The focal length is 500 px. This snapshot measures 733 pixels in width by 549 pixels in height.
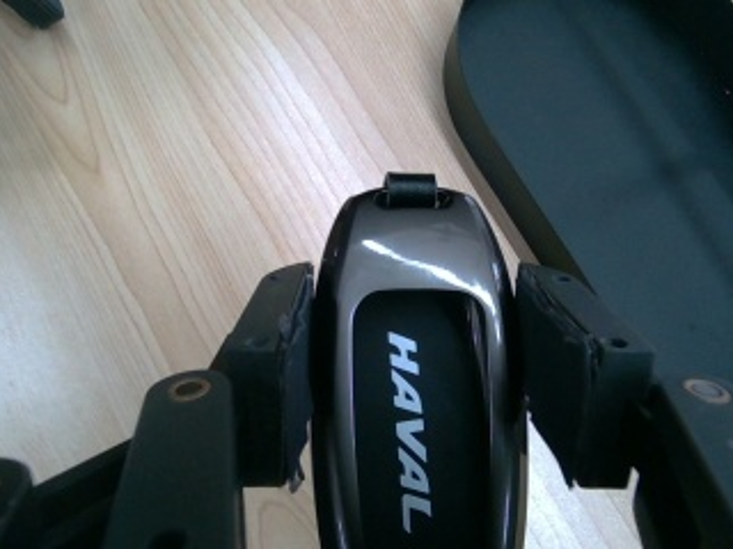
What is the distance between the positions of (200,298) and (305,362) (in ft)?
0.513

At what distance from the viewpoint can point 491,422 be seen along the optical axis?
8.5 cm

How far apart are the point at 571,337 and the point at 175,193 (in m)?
0.207

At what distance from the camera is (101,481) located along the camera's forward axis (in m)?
0.064

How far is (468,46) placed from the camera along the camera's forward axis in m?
0.264

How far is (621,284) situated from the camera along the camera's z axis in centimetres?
24.7

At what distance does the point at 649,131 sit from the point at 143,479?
0.294 meters

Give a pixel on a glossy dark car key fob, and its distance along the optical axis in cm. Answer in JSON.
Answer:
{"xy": [415, 378], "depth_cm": 8.6}

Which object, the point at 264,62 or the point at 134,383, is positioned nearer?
the point at 134,383

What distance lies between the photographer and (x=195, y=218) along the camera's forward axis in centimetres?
23.4

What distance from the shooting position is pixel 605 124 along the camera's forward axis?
26.4 centimetres

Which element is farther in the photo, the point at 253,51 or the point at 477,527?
the point at 253,51

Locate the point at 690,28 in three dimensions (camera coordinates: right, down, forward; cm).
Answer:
(18.1, -13.7, 27.3)

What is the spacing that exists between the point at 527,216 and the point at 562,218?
29 millimetres

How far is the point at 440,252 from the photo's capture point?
0.092m

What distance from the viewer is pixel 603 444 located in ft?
0.236

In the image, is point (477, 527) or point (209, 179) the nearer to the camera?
point (477, 527)

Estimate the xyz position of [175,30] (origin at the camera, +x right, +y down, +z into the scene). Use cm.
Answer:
(-9.7, -12.3, 25.1)
